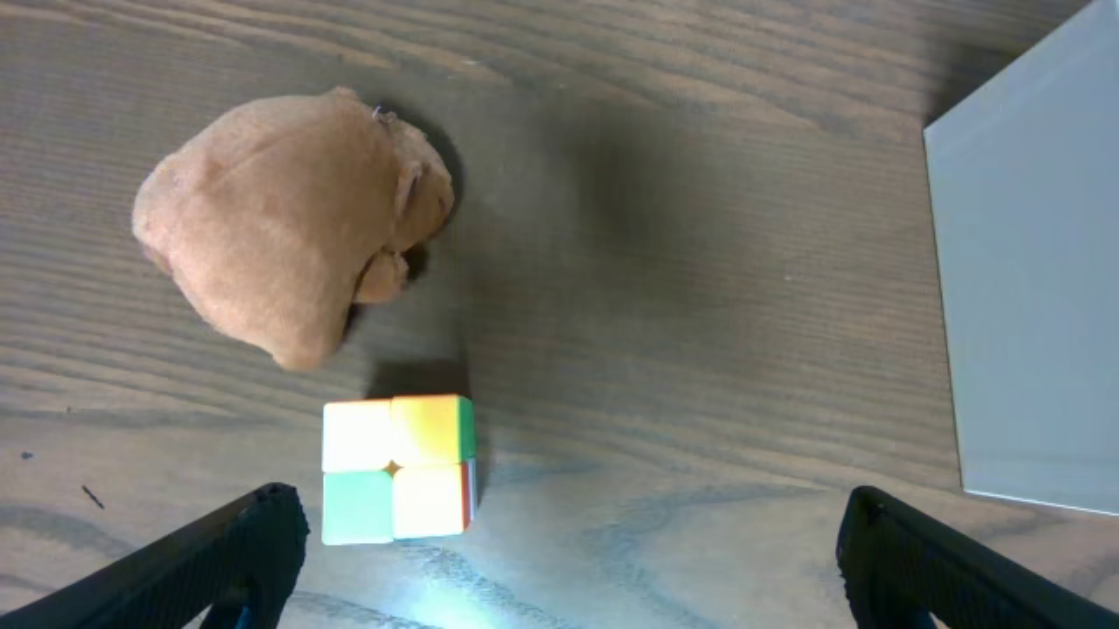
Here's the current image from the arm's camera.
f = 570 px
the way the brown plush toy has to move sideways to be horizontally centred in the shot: right.
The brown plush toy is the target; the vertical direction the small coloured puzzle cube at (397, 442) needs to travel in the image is up.
